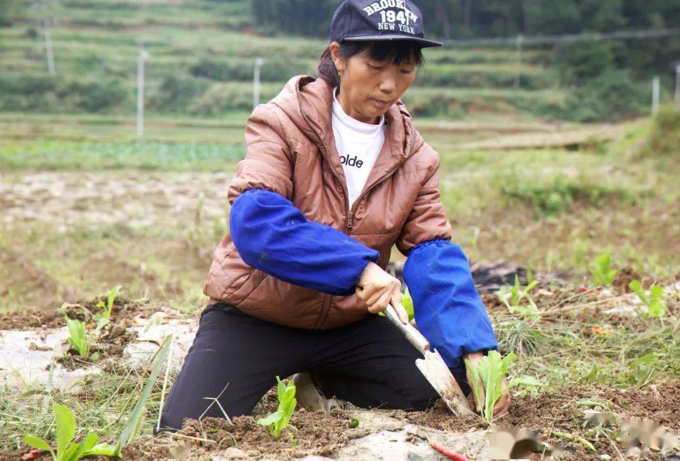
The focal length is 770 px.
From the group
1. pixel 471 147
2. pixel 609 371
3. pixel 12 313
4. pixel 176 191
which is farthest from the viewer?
pixel 471 147

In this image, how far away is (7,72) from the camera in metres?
32.1

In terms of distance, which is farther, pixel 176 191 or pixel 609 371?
pixel 176 191

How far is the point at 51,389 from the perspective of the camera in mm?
2314

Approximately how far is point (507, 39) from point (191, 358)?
37.6 meters

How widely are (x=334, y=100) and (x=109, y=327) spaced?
124 cm

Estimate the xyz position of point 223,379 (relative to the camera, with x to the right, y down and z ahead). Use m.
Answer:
(-0.34, 0.43, 2.24)

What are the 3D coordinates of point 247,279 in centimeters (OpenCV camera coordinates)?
(-27, 14, 228)

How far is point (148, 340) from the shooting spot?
2797 mm

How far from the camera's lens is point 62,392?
2.47 m

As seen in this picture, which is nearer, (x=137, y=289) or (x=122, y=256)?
(x=137, y=289)

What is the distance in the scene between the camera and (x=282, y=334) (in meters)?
2.38

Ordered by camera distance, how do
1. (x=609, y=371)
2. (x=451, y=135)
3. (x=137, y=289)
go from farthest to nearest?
1. (x=451, y=135)
2. (x=137, y=289)
3. (x=609, y=371)

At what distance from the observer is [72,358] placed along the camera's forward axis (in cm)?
265

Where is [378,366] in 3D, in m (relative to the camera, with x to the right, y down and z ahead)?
(0.12, 0.43, 2.44)

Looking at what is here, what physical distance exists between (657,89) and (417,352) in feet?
96.6

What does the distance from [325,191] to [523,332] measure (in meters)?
1.11

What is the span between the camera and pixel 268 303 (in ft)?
7.49

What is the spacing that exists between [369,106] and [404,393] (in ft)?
2.92

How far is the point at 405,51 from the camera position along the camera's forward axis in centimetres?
222

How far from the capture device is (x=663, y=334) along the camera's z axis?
2.94 meters

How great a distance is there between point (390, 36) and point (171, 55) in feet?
123

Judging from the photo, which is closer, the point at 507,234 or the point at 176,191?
the point at 507,234
